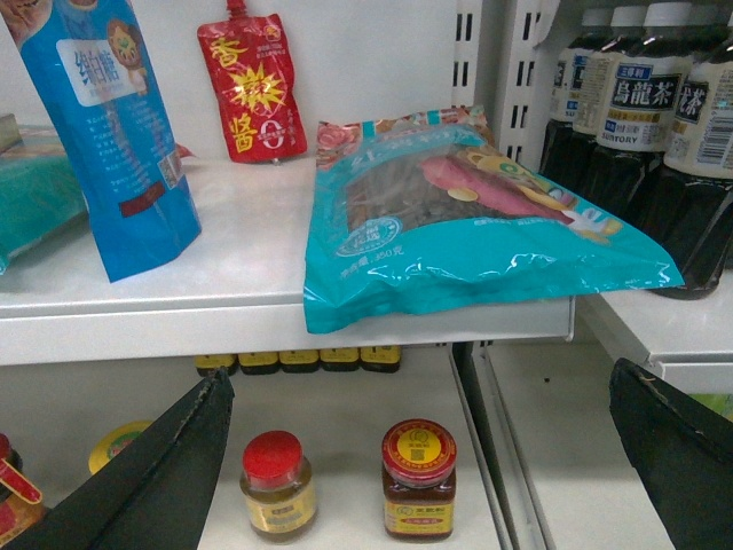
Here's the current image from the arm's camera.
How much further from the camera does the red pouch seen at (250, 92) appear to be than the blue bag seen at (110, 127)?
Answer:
253 millimetres
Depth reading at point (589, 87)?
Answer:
449 millimetres
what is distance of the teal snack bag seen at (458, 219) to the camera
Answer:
280 millimetres
